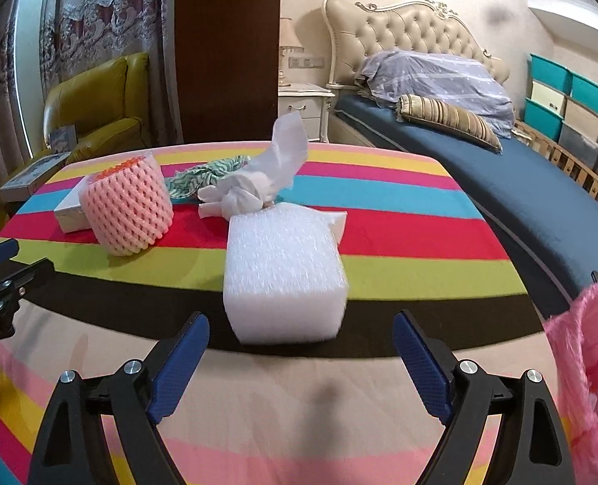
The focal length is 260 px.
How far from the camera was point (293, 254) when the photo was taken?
0.131 metres

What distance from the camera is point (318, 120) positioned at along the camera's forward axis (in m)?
1.487

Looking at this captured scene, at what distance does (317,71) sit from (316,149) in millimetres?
1623

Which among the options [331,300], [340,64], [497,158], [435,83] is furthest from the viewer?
[340,64]

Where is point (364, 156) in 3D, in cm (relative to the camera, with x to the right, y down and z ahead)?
(9.7, -13.0, 36.1)

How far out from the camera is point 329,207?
253 mm

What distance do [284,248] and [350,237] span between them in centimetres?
10.1

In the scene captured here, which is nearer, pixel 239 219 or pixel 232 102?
pixel 239 219

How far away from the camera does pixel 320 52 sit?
146.1 cm

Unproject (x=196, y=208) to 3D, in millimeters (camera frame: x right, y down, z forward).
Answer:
(-105, -35, 247)

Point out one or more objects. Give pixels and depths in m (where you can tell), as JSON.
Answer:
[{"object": "pink trash bin", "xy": [591, 372]}, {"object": "net", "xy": [127, 210]}, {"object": "tissue", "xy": [254, 181], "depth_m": 0.198}, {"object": "green patterned wrapper", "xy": [204, 175], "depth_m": 0.239}, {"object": "foam block", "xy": [285, 276], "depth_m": 0.120}, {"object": "blue bed", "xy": [508, 189], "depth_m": 0.630}]

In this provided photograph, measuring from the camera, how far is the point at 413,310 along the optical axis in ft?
0.539

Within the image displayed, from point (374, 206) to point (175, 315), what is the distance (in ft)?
0.694

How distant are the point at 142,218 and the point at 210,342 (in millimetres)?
119

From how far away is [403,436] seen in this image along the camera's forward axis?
10.1 cm

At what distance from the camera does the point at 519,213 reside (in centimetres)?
54.3

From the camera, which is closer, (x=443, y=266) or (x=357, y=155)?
(x=443, y=266)

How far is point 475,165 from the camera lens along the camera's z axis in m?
0.744
